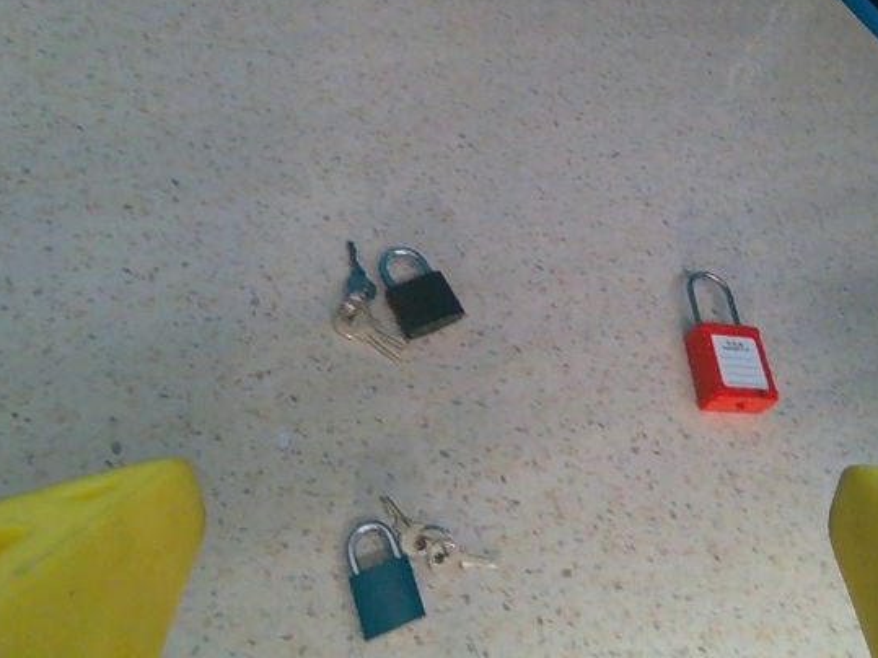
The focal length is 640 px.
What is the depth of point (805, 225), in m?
0.453
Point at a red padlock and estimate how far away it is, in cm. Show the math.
Position in the image: (727, 355)
Opposite edges: (688, 350), (760, 335)
Span in pixels = √((760 - 688)² + (350 - 335)²) = 74 px
Actual span ≈ 4.2 cm
Distance = focal length · actual span / span in pixels = 640 · 4.2 / 74 = 36.3 cm
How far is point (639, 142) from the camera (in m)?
0.454
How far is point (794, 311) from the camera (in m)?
0.402
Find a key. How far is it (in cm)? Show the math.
Position in the image: (354, 323)
Opposite edges: (336, 311), (401, 341)
Span in pixels = √((401 - 336)² + (341 - 311)²) = 72 px
Actual span ≈ 3.5 cm
Distance = focal length · actual span / span in pixels = 640 · 3.5 / 72 = 31.1 cm
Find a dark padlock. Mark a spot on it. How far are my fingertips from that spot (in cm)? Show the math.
Where the fingertips would meet: pixel (513, 499), depth ≈ 9.3 cm
Dark padlock: pixel (386, 596), depth ≈ 24.4 cm
Forward = object depth - fingertip depth = 24.4 - 9.3 = 15.1 cm
Right of the fingertips ≈ -4.7 cm
Down from the fingertips ≈ 9.4 cm
Straight-line distance = √(forward² + right² + down²) = √(15.1² + (-4.7)² + 9.4²) = 18.4 cm
